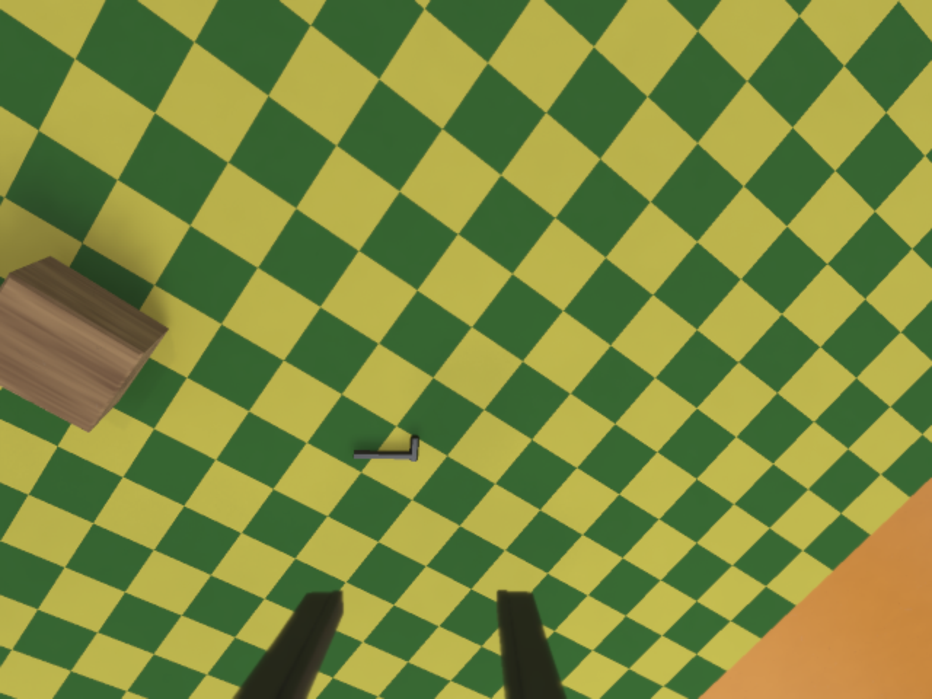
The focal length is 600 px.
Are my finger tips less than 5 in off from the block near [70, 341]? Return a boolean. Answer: false
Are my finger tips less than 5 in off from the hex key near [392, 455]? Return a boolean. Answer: false
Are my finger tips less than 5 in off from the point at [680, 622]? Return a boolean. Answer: false
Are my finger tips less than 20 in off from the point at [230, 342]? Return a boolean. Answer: true
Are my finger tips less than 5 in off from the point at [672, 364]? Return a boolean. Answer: false
